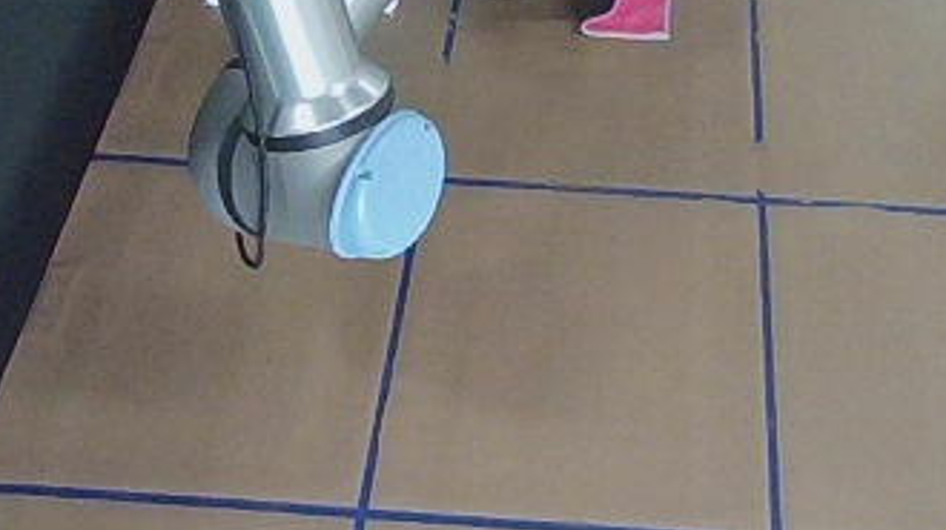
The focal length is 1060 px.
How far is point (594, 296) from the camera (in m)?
1.160
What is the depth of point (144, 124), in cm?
129.6
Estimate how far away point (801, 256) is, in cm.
119.1
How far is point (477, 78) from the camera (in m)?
1.345
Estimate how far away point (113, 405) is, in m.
1.085
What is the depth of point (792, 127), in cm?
130.2
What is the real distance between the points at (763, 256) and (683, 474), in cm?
27.7
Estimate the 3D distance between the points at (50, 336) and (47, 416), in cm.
9.4
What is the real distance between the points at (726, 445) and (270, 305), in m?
0.509
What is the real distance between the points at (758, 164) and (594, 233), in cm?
22.2
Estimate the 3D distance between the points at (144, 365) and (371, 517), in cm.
30.2
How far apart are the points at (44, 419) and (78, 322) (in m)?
0.113
